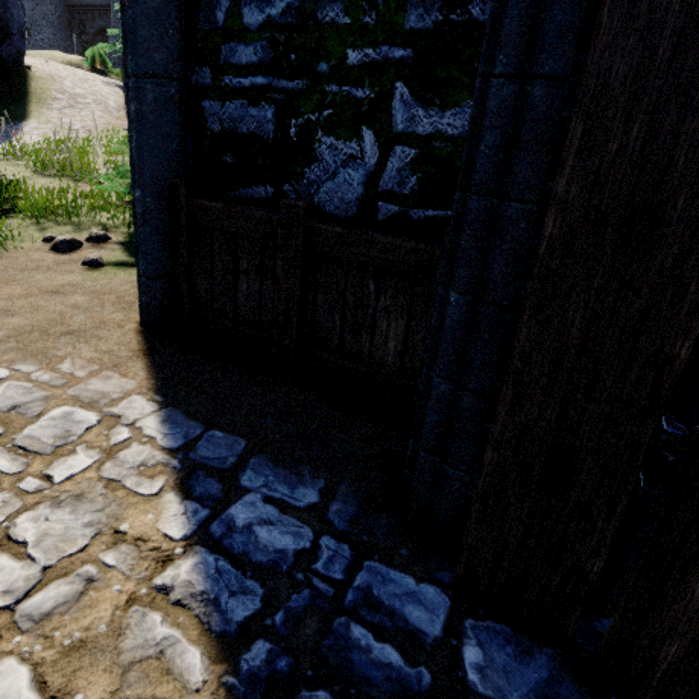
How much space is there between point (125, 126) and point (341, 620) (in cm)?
2016

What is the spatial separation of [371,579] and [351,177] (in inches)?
79.6

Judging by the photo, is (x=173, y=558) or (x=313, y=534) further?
(x=313, y=534)

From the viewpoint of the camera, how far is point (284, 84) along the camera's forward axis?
2.68 meters

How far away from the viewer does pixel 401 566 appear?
6.91 feet

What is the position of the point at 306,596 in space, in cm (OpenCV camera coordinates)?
(-17, 92, 193)

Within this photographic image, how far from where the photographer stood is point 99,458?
7.87ft

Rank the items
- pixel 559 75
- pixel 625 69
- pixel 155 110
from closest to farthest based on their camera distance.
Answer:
pixel 625 69, pixel 559 75, pixel 155 110

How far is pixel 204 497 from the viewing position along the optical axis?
7.45ft

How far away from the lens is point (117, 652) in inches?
65.0

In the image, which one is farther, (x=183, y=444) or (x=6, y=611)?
(x=183, y=444)

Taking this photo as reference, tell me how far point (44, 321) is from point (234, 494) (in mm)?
2382

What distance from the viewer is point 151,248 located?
3.31 m

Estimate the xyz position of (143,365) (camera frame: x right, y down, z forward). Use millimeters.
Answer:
(-1394, 101, 3192)

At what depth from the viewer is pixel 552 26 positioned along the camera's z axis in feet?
4.37

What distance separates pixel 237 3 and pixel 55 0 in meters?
57.5

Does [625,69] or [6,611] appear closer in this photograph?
[625,69]

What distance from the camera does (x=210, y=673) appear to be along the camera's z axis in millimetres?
1644

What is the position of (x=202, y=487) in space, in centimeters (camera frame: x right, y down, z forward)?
(-70, 64, 233)

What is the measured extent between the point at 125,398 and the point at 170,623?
146 cm

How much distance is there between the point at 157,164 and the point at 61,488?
2059 mm

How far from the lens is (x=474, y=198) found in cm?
164

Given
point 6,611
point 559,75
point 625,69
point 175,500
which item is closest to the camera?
point 625,69
